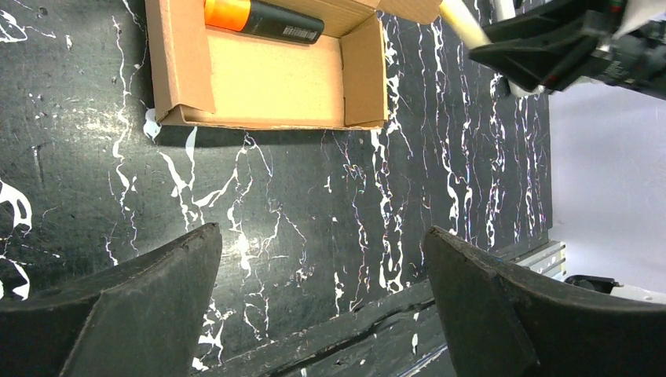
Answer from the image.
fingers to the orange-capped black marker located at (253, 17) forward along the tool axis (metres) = 0.178
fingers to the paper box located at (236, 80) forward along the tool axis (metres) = 0.156
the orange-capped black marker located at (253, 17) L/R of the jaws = left
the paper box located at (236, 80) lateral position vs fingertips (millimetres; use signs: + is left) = +69
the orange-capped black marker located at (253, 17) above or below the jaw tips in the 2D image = above
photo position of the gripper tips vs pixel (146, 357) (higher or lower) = higher
